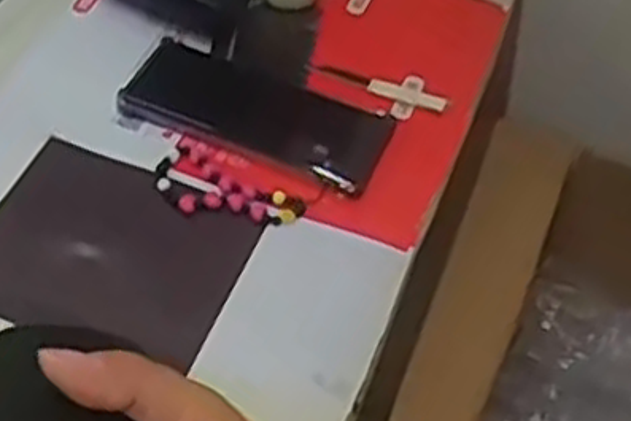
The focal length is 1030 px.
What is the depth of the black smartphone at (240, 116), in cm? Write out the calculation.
Edge pixels: (136, 73), (379, 161)
True span across the line of sight ≈ 16.6 cm
Apparent span = √((379 − 136)² + (161 − 73)²) = 258 px
Depth = focal length × true span ÷ apparent span = 1030 × 16.6 ÷ 258 = 66.3 cm
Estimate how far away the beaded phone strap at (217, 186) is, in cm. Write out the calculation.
Edge pixels: (164, 156), (288, 223)
True span across the line of sight ≈ 8.4 cm
Apparent span = √((288 − 164)² + (223 − 156)²) = 141 px
Depth = focal length × true span ÷ apparent span = 1030 × 8.4 ÷ 141 = 61.4 cm
